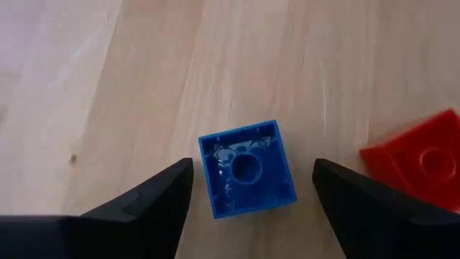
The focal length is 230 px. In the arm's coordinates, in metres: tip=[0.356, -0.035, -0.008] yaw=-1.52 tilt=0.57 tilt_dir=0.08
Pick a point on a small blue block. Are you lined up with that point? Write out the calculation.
Small blue block: at (246, 167)
Going straight down, the gripper lands at: (253, 172)
Gap right in the picture ≈ -0.003 m
Gap up in the picture ≈ 0.001 m
Picture right, in the arm's axes = (cos(yaw), sin(yaw)) = (cos(-1.52), sin(-1.52)) = (0.051, -0.999)
Picture up, in the arm's axes = (-sin(yaw), cos(yaw)) = (0.999, 0.051)
Move = gap right × picture right + gap up × picture up = -0.003 × (0.051, -0.999) + 0.001 × (0.999, 0.051) = (0.001, 0.003) m
New position = tip + move = (0.356, -0.035) + (0.001, 0.003) = (0.357, -0.032) m
Length of the move = √(0.001² + 0.003²) = 0.003 m
Lined up (within 0.02 m)? 0.003 < 0.02, so yes
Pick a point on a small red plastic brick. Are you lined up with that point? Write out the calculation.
Small red plastic brick: at (412, 162)
Going straight down, the gripper lands at: (253, 172)
Gap right in the picture ≈ 0.058 m
Gap up in the picture ≈ 0.002 m
Picture right, in the arm's axes = (cos(yaw), sin(yaw)) = (cos(-1.52), sin(-1.52)) = (0.051, -0.999)
Picture up, in the arm's axes = (-sin(yaw), cos(yaw)) = (0.999, 0.051)
Move = gap right × picture right + gap up × picture up = 0.058 × (0.051, -0.999) + 0.002 × (0.999, 0.051) = (0.005, -0.058) m
New position = tip + move = (0.356, -0.035) + (0.005, -0.058) = (0.361, -0.093) m
Length of the move = √(0.005² + (-0.058)²) = 0.058 m
Lined up (within 0.02 m)? 0.058 ≥ 0.02, so no
